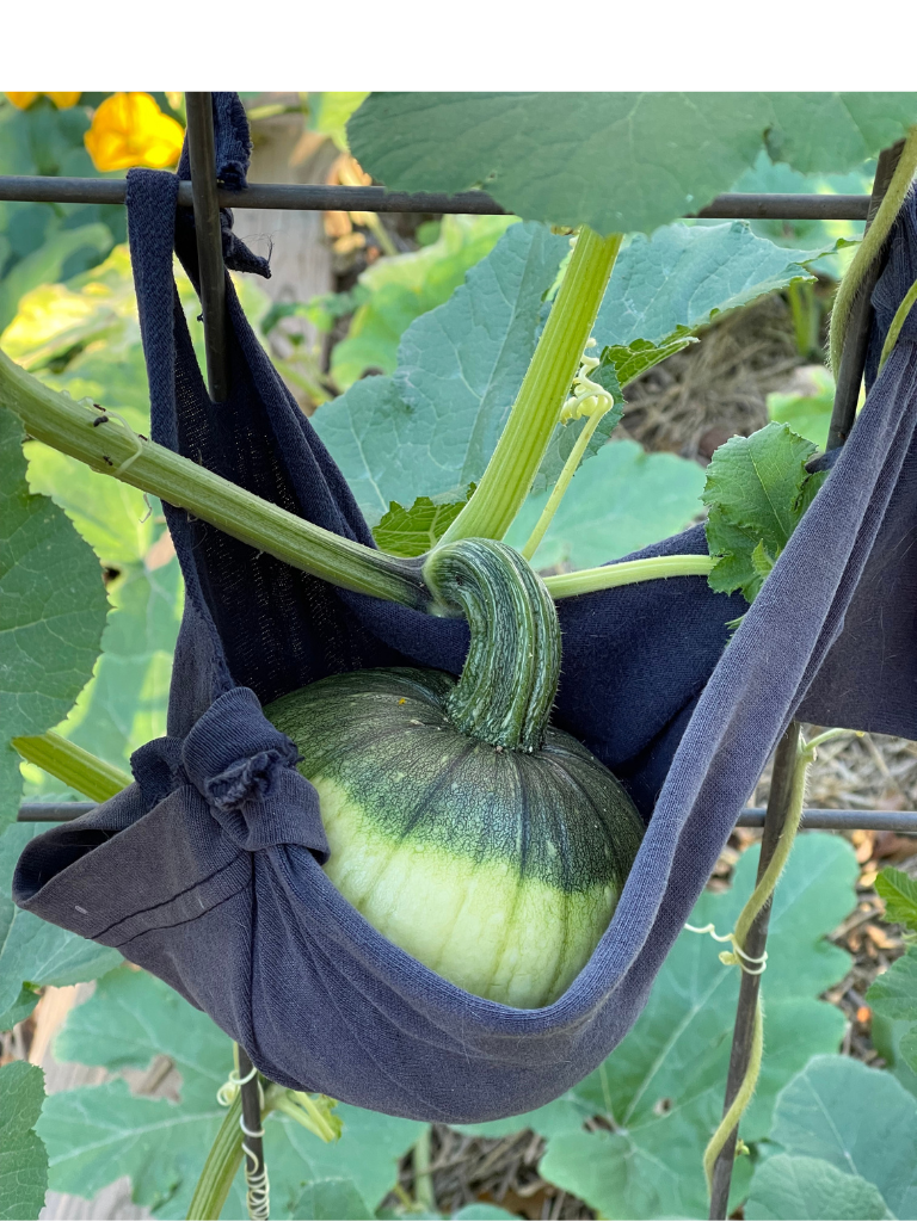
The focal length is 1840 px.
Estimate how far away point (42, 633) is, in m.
0.57
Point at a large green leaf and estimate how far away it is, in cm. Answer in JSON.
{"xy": [445, 382], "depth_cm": 79.1}
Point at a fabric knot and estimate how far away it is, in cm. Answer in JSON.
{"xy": [248, 778], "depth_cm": 54.4}
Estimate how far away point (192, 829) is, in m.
0.56
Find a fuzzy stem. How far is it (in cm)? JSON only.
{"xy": [541, 393], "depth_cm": 60.3}
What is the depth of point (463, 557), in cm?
60.1
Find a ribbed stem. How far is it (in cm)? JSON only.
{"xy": [499, 642], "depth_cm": 59.3}
